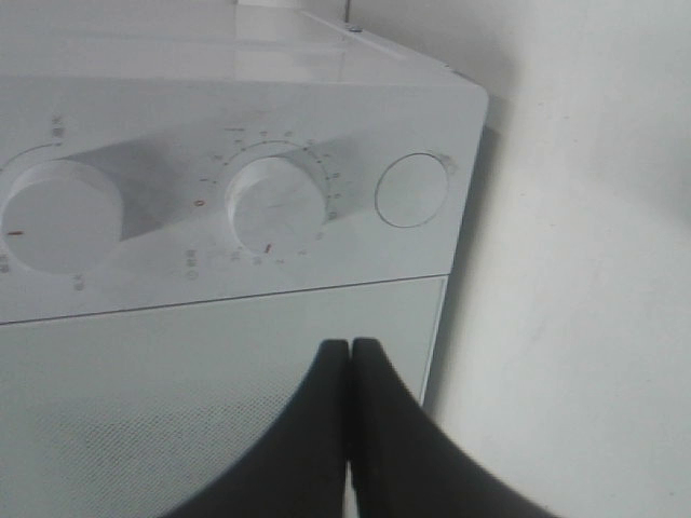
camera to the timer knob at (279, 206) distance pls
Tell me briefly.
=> About 202 mm from the camera.
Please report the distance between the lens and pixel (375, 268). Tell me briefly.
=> Estimated at 249 mm.
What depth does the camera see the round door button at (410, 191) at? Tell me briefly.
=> I'd say 236 mm.
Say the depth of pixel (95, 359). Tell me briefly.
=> Its depth is about 226 mm.
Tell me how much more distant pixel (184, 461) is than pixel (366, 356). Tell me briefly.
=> About 160 mm.
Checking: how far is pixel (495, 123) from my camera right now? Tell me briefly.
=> The depth is 254 mm.
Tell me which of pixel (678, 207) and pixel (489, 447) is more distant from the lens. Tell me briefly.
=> Pixel (489, 447) lies farther out.
